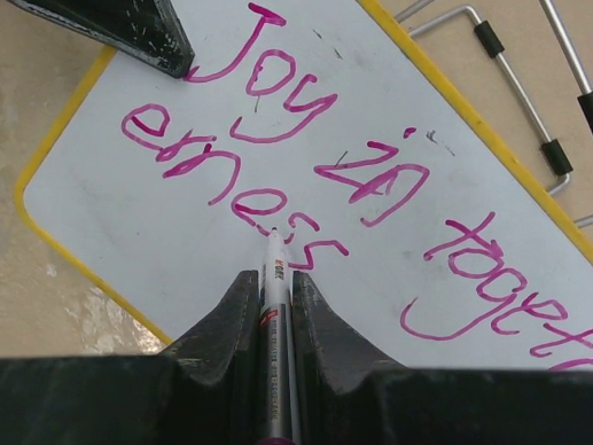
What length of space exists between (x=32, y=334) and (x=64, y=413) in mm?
309

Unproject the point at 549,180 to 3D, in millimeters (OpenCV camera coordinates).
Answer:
(185, -31, 333)

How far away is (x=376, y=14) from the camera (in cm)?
17.6

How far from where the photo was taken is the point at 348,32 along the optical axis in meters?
0.181

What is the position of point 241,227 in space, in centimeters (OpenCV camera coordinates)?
(-2.7, 0.3, 22.2)

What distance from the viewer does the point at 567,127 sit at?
338 mm

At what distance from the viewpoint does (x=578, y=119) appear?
34.0 centimetres

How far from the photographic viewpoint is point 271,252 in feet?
0.552

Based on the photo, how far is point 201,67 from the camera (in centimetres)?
19.5

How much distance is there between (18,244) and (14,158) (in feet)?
0.191

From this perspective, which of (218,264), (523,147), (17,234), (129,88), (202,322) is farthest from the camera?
(523,147)

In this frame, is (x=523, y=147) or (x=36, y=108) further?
(x=523, y=147)

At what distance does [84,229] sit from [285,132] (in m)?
0.122

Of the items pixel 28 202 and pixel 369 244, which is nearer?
pixel 369 244

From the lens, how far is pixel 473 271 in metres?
0.212

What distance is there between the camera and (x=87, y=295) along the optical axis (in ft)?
0.963

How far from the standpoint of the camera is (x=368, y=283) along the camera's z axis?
0.730 ft

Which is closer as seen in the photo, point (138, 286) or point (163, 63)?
point (163, 63)

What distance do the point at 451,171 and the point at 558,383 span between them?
172 mm

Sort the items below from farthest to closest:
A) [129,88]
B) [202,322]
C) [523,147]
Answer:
[523,147]
[129,88]
[202,322]

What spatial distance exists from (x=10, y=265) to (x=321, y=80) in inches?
9.46

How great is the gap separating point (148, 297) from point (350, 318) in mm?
111

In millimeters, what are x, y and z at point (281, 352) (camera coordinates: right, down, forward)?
(-4, 31, 106)
